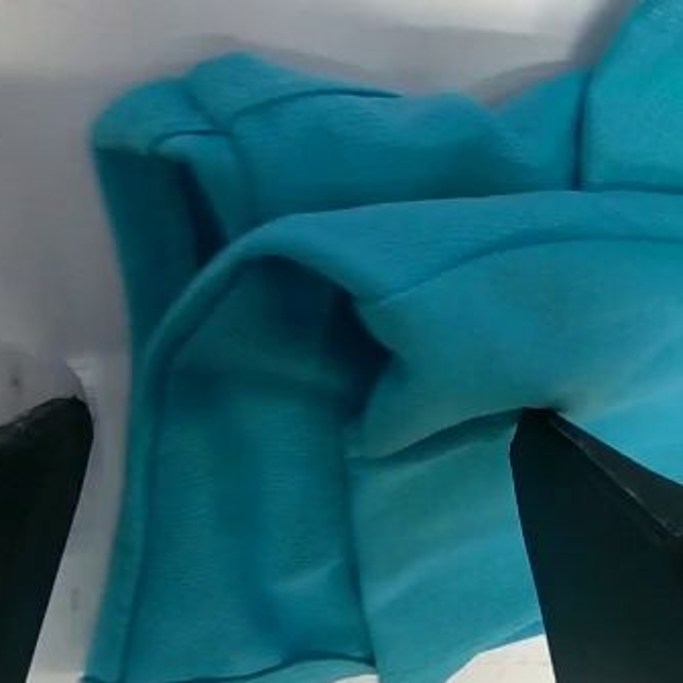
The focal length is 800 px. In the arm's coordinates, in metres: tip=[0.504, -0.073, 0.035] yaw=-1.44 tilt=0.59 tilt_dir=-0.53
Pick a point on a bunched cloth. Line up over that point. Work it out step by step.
Bunched cloth: at (348, 468)
Going straight down, the gripper lands at: (294, 422)
Error right in the image ≈ 0.007 m
Error up in the image ≈ -0.006 m
Image right, in the arm's axes = (cos(yaw), sin(yaw)) = (cos(-1.44), sin(-1.44)) = (0.130, -0.991)
Image up, in the arm's axes = (-sin(yaw), cos(yaw)) = (0.991, 0.130)
Move = error right × image right + error up × image up = 0.007 × (0.130, -0.991) + (-0.006) × (0.991, 0.130) = (-0.005, -0.008) m
New position = tip + move = (0.504, -0.073) + (-0.005, -0.008) = (0.499, -0.081) m
Length of the move = √((-0.005)² + (-0.008)²) = 0.009 m
Already lined up (within 0.02 m)? 0.009 < 0.02, so yes
